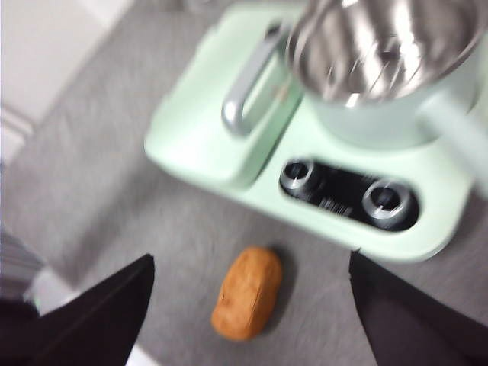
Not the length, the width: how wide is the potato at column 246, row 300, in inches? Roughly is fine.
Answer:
Somewhere near 2 inches.
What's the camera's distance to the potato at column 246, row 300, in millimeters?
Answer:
Roughly 328 millimeters.
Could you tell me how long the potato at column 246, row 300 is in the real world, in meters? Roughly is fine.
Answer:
It measures roughly 0.09 meters.
